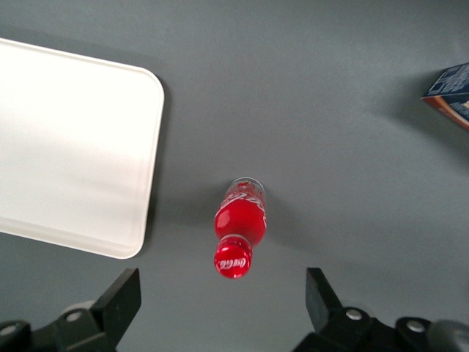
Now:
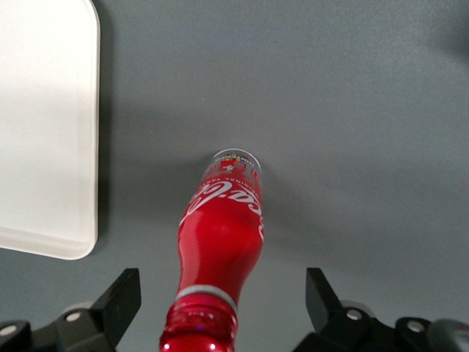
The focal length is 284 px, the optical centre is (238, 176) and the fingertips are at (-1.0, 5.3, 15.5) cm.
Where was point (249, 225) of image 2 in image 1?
[257, 215]
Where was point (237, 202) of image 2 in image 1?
[250, 202]
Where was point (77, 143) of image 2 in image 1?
[138, 173]
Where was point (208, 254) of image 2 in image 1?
[235, 224]
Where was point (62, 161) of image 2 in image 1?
[126, 185]
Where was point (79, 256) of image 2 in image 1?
[128, 256]
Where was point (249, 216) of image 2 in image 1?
[257, 210]
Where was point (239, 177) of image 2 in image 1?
[251, 191]
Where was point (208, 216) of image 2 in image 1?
[234, 207]
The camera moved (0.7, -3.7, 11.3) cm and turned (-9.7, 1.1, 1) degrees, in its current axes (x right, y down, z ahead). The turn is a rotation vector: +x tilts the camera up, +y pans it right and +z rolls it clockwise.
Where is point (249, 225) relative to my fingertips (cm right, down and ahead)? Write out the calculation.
Match in image 1: (257, 215)
Lens distortion: small
Without the rotation = (257, 215) rotated by (9.7, -1.1, -1) degrees = (252, 166)
Shift in y = 166 - 225 = -59 px
Pixels from centre = 166 - 176 = -10 px
Depth = (focal length · move down - pixels from centre · move ahead) / shift = (284 · (-3.7) - (-10) · 11.3) / (-59) = (-1050.8 - (-113)) / (-59) = -937.8 / (-59) = 15.9 cm
Right of the camera = (x - centre x) · depth / focal length = (249 - 238) · 15.9 / 284 = 0.6 cm
Down from the camera = (y - centre y) · depth / focal length = (225 - 176) · 15.9 / 284 = 2.7 cm
Offset = (right, down, depth) - fingertips = (0.6, 2.7, 15.9) - (-1.0, 5.3, 15.5) = (1.6, -2.6, 0.4) cm
Would the fingertips close on that exact spot? no
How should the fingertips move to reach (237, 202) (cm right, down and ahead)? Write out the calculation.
Match in image 1: (250, 202)
Lens distortion: small
Without the rotation = (250, 202) rotated by (9.7, -1.1, -1) degrees = (245, 154)
Shift in y = 154 - 202 = -48 px
Pixels from centre = 154 - 176 = -22 px
Depth = (focal length · move down - pixels from centre · move ahead) / shift = (284 · (-3.7) - (-22) · 11.3) / (-48) = (-1050.8 - (-248.6)) / (-48) = -802.2 / (-48) = 16.7 cm
Right of the camera = (x - centre x) · depth / focal length = (237 - 238) · 16.7 / 284 = -0.1 cm
Down from the camera = (y - centre y) · depth / focal length = (202 - 176) · 16.7 / 284 = 1.5 cm
Offset = (right, down, depth) - fingertips = (-0.1, 1.5, 16.7) - (-1.0, 5.3, 15.5) = (0.9, -3.8, 1.2) cm
Would the fingertips close on that exact spot? no
